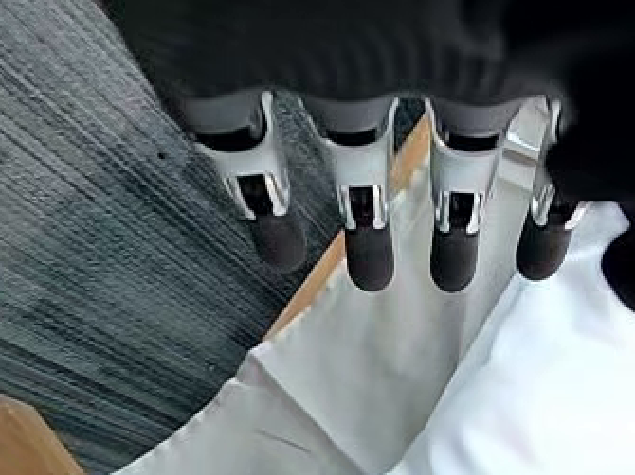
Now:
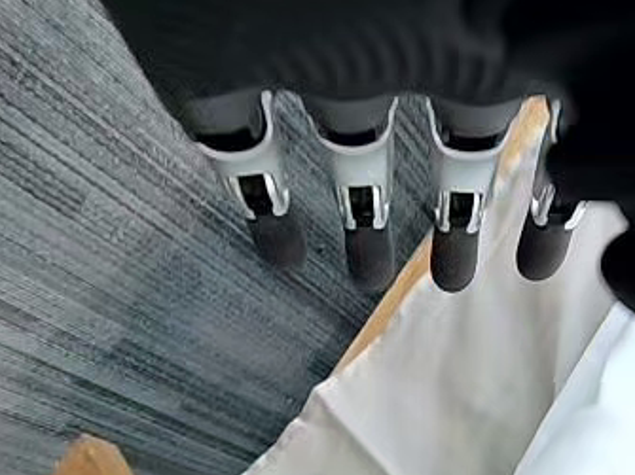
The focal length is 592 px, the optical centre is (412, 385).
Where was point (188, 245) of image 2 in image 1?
[111, 208]
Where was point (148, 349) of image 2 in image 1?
[68, 311]
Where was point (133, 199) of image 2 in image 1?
[55, 160]
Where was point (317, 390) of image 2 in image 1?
[252, 353]
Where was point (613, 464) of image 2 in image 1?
[503, 407]
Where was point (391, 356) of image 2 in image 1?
[321, 324]
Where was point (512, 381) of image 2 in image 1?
[427, 346]
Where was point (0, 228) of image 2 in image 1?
out of view
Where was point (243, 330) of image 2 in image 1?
[165, 294]
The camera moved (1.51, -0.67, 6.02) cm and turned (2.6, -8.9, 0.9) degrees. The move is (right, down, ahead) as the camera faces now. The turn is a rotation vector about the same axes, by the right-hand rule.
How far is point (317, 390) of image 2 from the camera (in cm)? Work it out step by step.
In image 1: (252, 353)
Lens distortion: small
Corrected for the turn = (252, 353) rotated by (-2.6, 8.9, -0.9) degrees = (347, 382)
Parallax in x = 347 - 317 = 30 px
Pixels from centre = 347 - 412 = -65 px
Depth = (focal length * move right - pixels from centre * move ahead) / parallax = (592 * 1.51 - (-65) * 6.02) / 30 = (893.92 - (-391.3)) / 30 = 1285.22 / 30 = 42.8 cm
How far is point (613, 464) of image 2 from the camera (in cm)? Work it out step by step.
In image 1: (503, 407)
Lens distortion: small
Corrected for the turn = (503, 407) rotated by (-2.6, 8.9, -0.9) degrees = (601, 433)
Parallax in y = 433 - 464 = -31 px
Pixels from centre = 433 - 385 = 48 px
Depth = (focal length * move down - pixels from centre * move ahead) / parallax = (592 * (-0.67) - 48 * 6.02) / (-31) = (-396.64 - 288.96) / (-31) = -685.6 / (-31) = 22.1 cm
